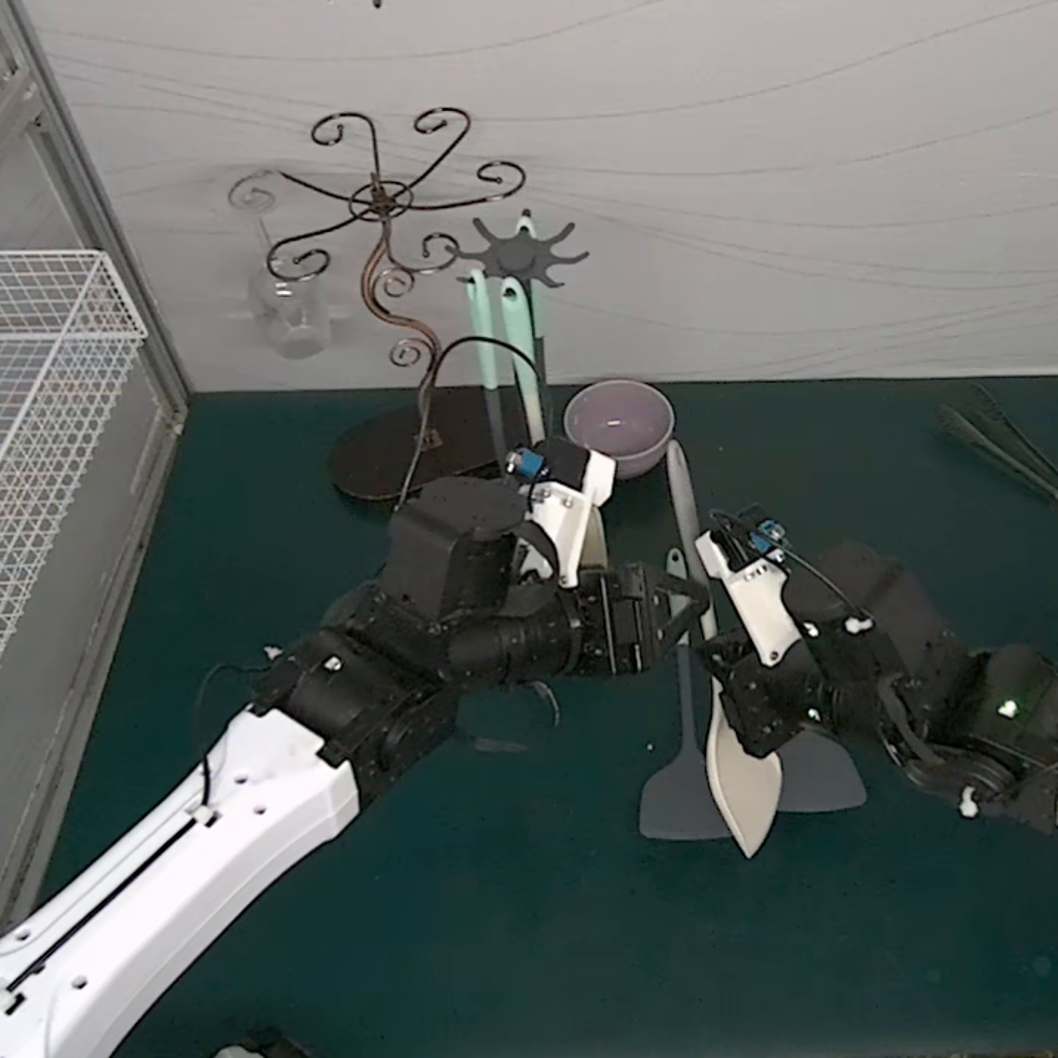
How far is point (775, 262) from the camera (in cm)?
122.3
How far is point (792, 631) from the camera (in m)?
0.565
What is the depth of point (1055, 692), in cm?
54.4
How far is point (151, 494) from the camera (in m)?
1.200
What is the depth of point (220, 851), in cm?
46.8
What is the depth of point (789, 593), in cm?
58.7
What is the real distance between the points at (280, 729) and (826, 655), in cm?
27.6
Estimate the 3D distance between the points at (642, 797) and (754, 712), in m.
0.274
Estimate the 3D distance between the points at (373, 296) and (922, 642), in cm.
65.5
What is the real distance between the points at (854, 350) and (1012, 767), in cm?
72.1
